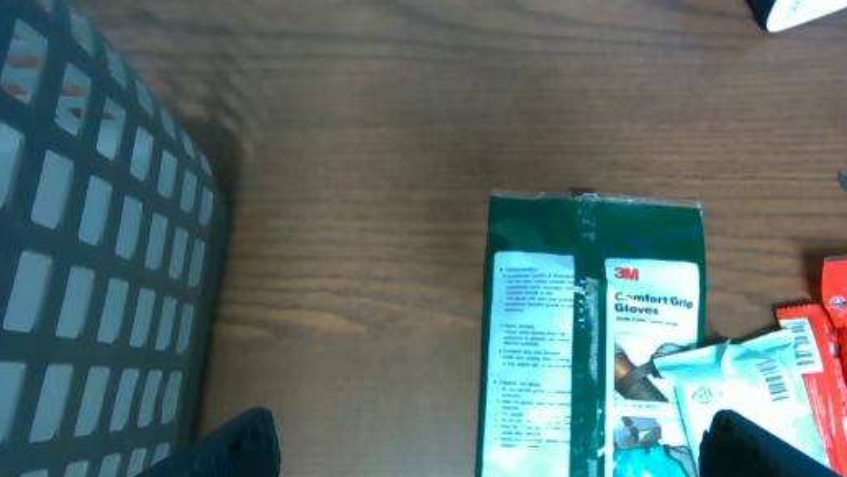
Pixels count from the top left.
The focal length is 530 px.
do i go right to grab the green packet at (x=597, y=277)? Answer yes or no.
Yes.

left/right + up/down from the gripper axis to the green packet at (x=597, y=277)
It's 0.070 m to the right and 0.089 m down.

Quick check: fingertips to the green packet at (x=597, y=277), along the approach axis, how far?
Something like 0.221 m.

